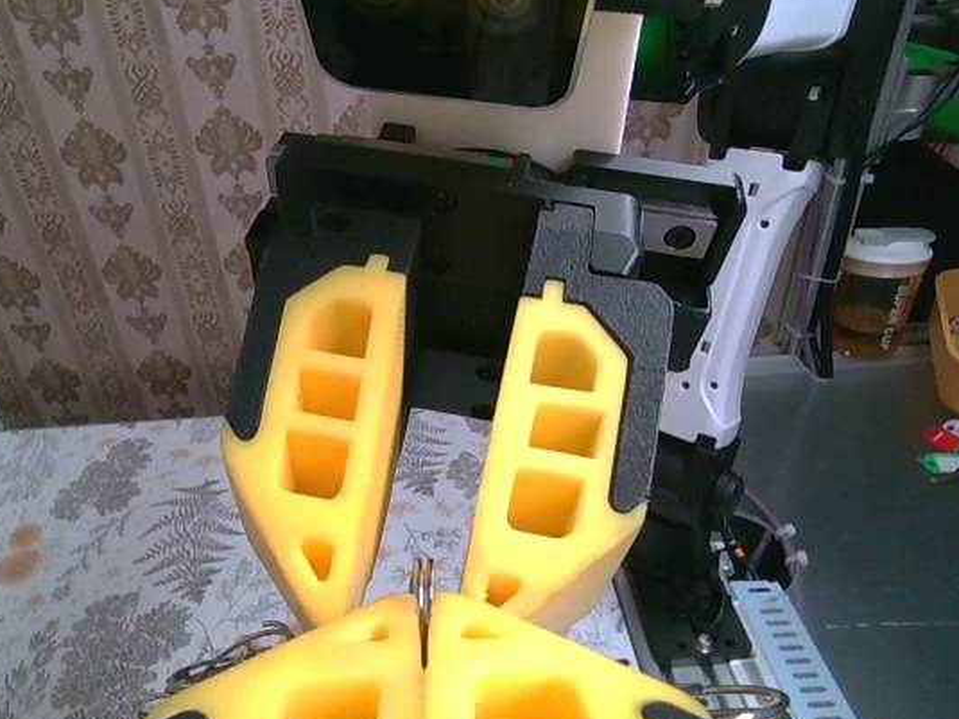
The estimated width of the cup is 3 in.
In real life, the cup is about 6 in long.
